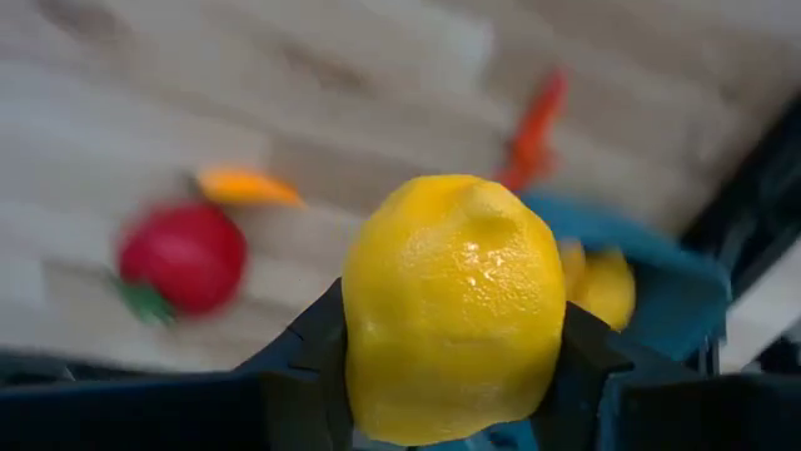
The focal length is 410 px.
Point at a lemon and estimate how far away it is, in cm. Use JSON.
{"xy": [454, 279], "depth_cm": 7.1}
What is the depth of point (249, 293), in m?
0.29
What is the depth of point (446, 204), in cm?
7.8
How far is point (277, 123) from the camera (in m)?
0.23
